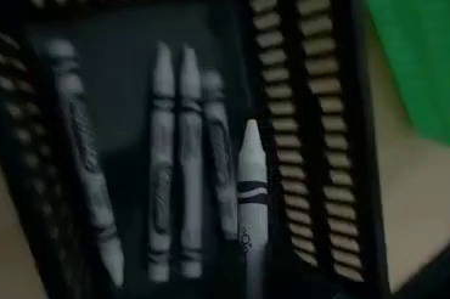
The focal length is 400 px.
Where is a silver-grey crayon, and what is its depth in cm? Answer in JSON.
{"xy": [61, 50], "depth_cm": 13.3}
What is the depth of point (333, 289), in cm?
7.6
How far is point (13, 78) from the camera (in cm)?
10.9
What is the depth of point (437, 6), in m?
0.149
